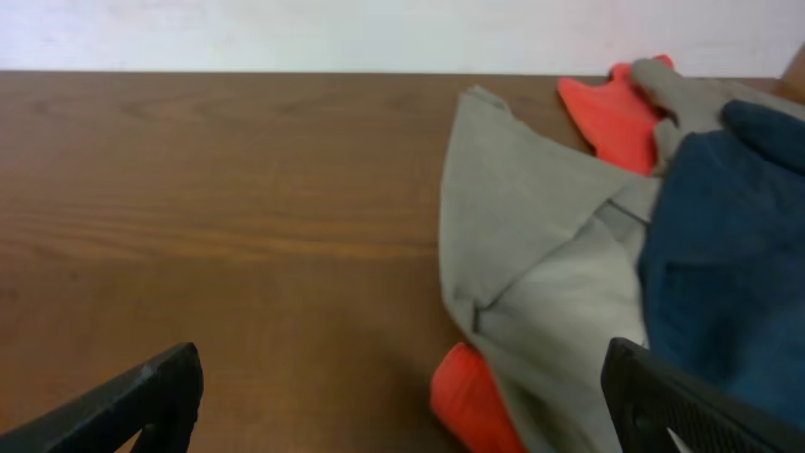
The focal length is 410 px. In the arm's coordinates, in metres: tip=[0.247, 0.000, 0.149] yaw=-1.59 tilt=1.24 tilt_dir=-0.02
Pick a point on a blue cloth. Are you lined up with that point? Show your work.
Blue cloth: pixel (722, 257)
Going straight down, the gripper lands: below the image
Error right in the image ~ 0.228 m
Error up in the image ~ 0.148 m
Image right, in the arm's axes = (cos(yaw), sin(yaw)) = (cos(-1.59), sin(-1.59)) = (-0.019, -1.000)
Image up, in the arm's axes = (-sin(yaw), cos(yaw)) = (1.000, -0.019)
Move = error right * image right + error up * image up = 0.228 * (-0.019, -1.000) + 0.148 * (1.000, -0.019) = (0.144, -0.231) m
Goal = tip + move = (0.247, 0.000) + (0.144, -0.231) = (0.391, -0.231) m
Distance to move = sqrt(0.144**2 + (-0.231)**2) = 0.272 m
Lined up (within 0.02 m)? 0.272 >= 0.02, so no
